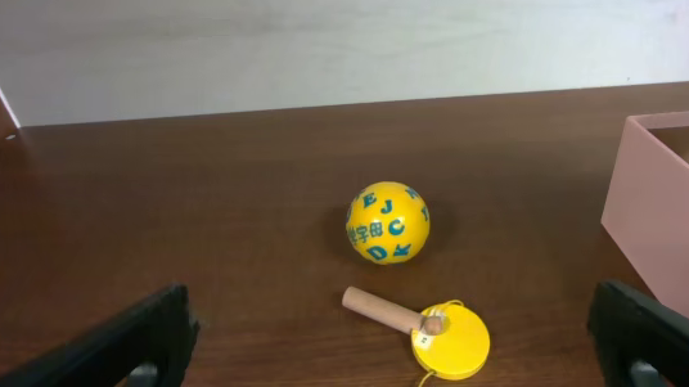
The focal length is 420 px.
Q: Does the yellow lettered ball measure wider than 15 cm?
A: no
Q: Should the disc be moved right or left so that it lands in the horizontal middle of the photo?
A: left
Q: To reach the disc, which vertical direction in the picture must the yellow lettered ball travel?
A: down
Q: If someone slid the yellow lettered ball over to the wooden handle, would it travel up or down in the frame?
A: down
